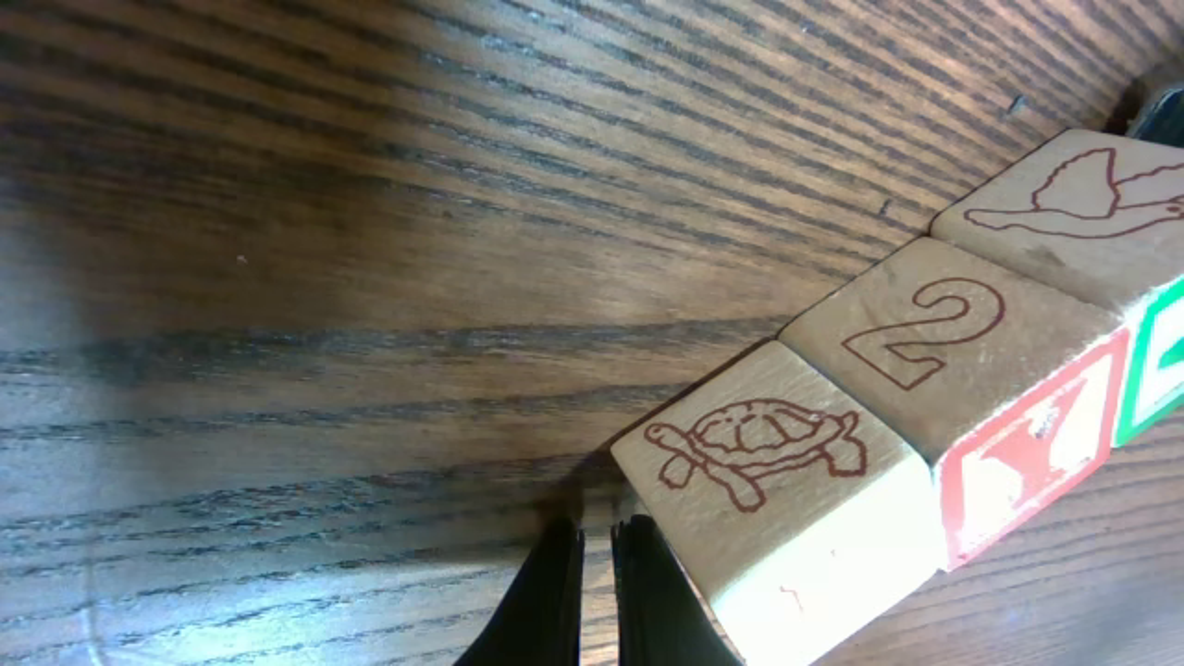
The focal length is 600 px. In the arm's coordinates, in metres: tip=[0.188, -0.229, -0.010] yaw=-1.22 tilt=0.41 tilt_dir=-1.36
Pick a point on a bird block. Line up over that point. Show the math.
Bird block: pixel (1075, 221)
Spot straight below the gripper: (581, 534)
Offset right in the picture ≈ 0.069 m
Offset up in the picture ≈ 0.050 m
Picture right, in the arm's axes = (cos(yaw), sin(yaw)) = (cos(-1.22), sin(-1.22)) = (0.344, -0.939)
Picture up, in the arm's axes = (-sin(yaw), cos(yaw)) = (0.939, 0.344)
Move = offset right × picture right + offset up × picture up = 0.069 × (0.344, -0.939) + 0.050 × (0.939, 0.344) = (0.071, -0.048) m
Goal = tip + move = (0.188, -0.229) + (0.071, -0.048) = (0.259, -0.277) m
Length of the move = √(0.071² + (-0.048)²) = 0.086 m
Already lined up (within 0.02 m)? 0.086 ≥ 0.02, so no
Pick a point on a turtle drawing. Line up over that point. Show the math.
Turtle drawing: pixel (759, 437)
Spot straight below the gripper: (581, 534)
Offset right in the picture ≈ 0.022 m
Offset up in the picture ≈ 0.024 m
Picture right, in the arm's axes = (cos(yaw), sin(yaw)) = (cos(-1.22), sin(-1.22)) = (0.344, -0.939)
Picture up, in the arm's axes = (-sin(yaw), cos(yaw)) = (0.939, 0.344)
Move = offset right × picture right + offset up × picture up = 0.022 × (0.344, -0.939) + 0.024 × (0.939, 0.344) = (0.030, -0.012) m
Goal = tip + move = (0.188, -0.229) + (0.030, -0.012) = (0.218, -0.241) m
Length of the move = √(0.030² + (-0.012)²) = 0.032 m
Already lined up (within 0.02 m)? 0.032 ≥ 0.02, so no
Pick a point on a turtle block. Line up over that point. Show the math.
Turtle block: pixel (783, 487)
Spot straight below the gripper: (581, 534)
Offset right in the picture ≈ 0.019 m
Offset up in the picture ≈ 0.023 m
Picture right, in the arm's axes = (cos(yaw), sin(yaw)) = (cos(-1.22), sin(-1.22)) = (0.344, -0.939)
Picture up, in the arm's axes = (-sin(yaw), cos(yaw)) = (0.939, 0.344)
Move = offset right × picture right + offset up × picture up = 0.019 × (0.344, -0.939) + 0.023 × (0.939, 0.344) = (0.028, -0.010) m
Goal = tip + move = (0.188, -0.229) + (0.028, -0.010) = (0.216, -0.239) m
Length of the move = √(0.028² + (-0.010)²) = 0.030 m
Already lined up (within 0.02 m)? 0.030 ≥ 0.02, so no
